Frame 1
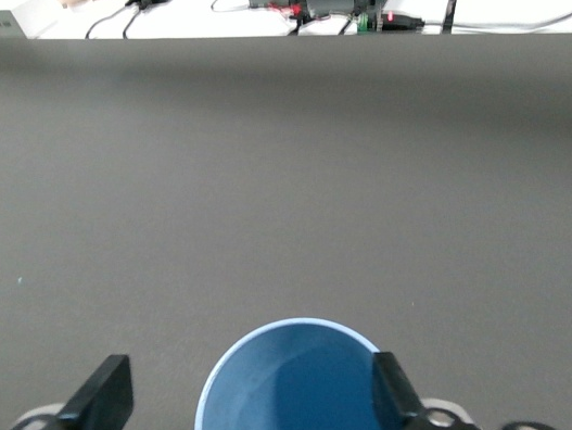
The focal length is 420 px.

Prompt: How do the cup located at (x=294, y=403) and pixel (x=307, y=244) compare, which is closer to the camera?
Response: In this photo, of the cup located at (x=294, y=403) and pixel (x=307, y=244), the one closer to the camera is the cup located at (x=294, y=403).

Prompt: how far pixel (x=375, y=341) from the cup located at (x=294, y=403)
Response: The distance separating pixel (x=375, y=341) and the cup located at (x=294, y=403) is roughly 8.6 cm.

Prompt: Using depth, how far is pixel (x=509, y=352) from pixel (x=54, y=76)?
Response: Straight-line distance, pixel (x=509, y=352) to pixel (x=54, y=76): 72.7 cm.

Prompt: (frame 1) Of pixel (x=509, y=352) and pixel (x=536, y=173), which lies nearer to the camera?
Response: Checking pixel (x=509, y=352) against pixel (x=536, y=173), the one with less depth is pixel (x=509, y=352).

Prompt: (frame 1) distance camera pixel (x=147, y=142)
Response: Pixel (x=147, y=142) has a depth from the camera of 49.0 cm.

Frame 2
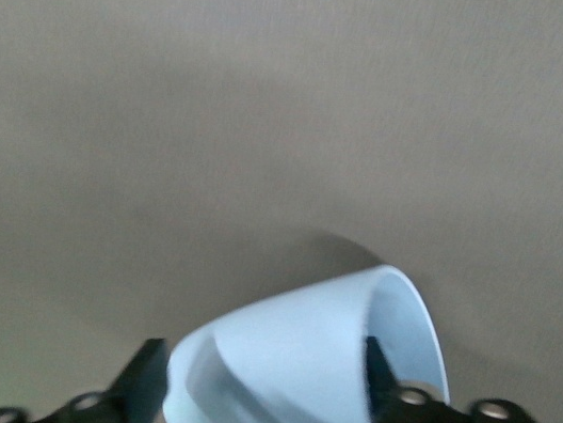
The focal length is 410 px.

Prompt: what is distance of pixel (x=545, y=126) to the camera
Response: The photo places pixel (x=545, y=126) at a depth of 15.1 cm.

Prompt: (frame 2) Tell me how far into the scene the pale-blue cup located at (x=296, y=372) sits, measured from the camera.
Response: The estimated depth of the pale-blue cup located at (x=296, y=372) from the camera is 13.1 cm.

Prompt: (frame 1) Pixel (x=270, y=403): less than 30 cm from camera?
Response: Yes.

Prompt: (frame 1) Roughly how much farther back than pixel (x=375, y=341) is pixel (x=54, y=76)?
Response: Pixel (x=54, y=76) sits deeper in the scene than pixel (x=375, y=341), by 39.6 cm.

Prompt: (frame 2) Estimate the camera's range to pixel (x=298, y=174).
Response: From where the picture was taken, pixel (x=298, y=174) is about 18.3 cm away.

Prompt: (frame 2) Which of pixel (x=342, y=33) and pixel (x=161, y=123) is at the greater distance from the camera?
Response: Checking pixel (x=342, y=33) against pixel (x=161, y=123), the farther from the camera turns out to be pixel (x=161, y=123).

